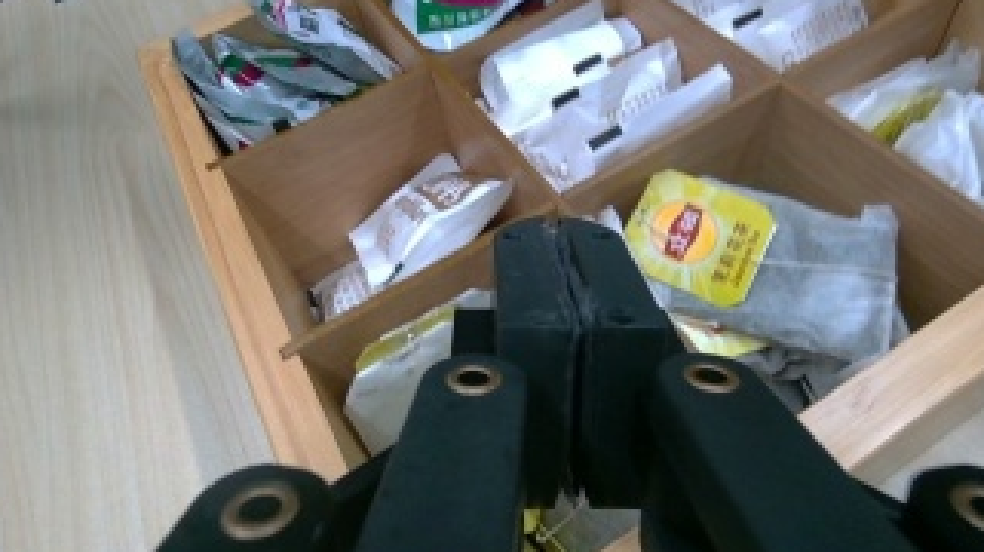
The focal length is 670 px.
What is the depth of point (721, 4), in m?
0.228
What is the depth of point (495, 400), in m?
0.069
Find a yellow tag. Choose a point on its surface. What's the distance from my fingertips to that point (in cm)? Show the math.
Where the fingertips would meet: pixel (545, 265), depth ≈ 11.2 cm
Yellow tag: pixel (697, 231), depth ≈ 16.1 cm
Forward = object depth - fingertip depth = 16.1 - 11.2 = 4.9 cm
Right of the fingertips ≈ 4.1 cm
Down from the fingertips ≈ -0.5 cm
Total distance = √(forward² + right² + down²) = √(4.9² + 4.1² + (-0.5)²) = 6.4 cm
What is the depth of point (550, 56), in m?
0.209
